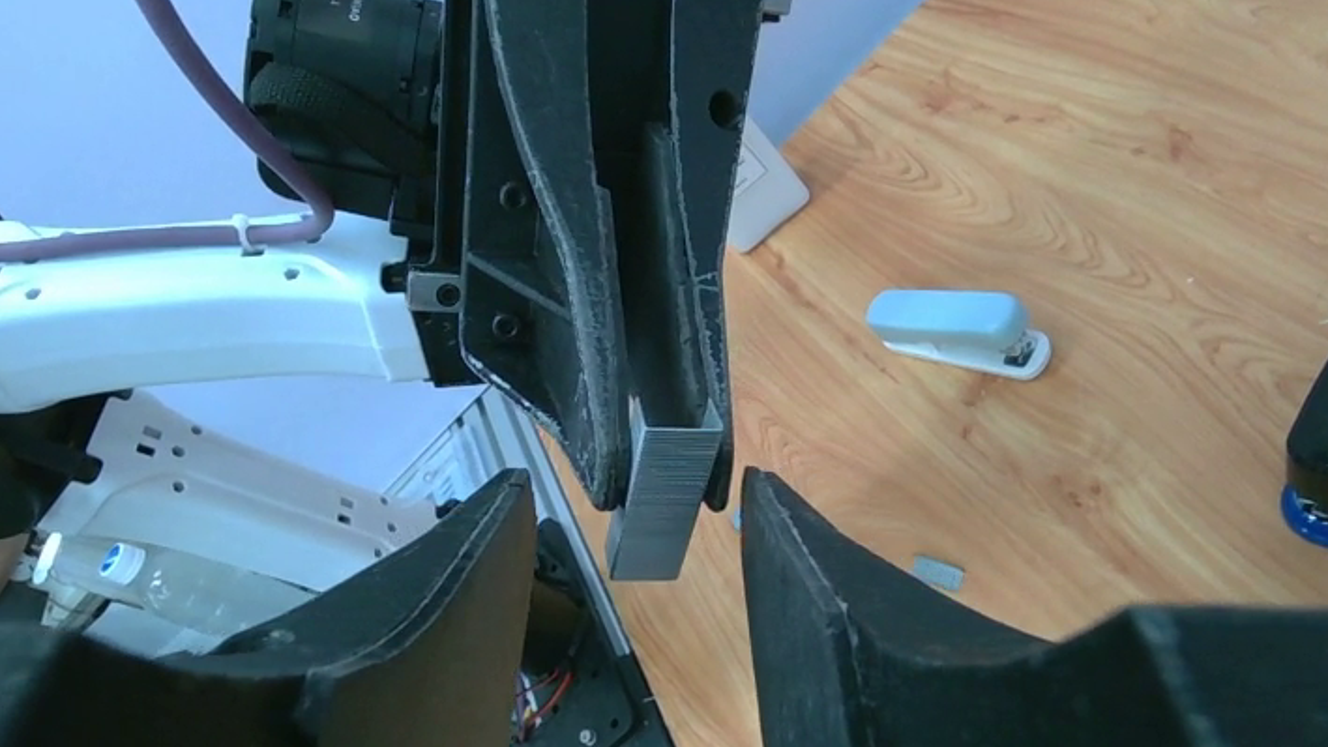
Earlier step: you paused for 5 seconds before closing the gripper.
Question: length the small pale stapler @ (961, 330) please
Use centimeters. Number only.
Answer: 10.4

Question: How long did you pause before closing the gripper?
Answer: I paused for 5 seconds.

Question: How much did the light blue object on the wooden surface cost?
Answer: I can't tell its price from the photo.

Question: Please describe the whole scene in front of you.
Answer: A black gripper on a white robot arm holds a strip of silvery staples, with the dark jaws of another gripper in the foreground. Behind them is a wood-grain surface with a light blue and white stapler and a small grey piece lying on it. Clear plastic bottles and other equipment can be seen at the lower left.

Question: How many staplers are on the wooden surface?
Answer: One stapler.

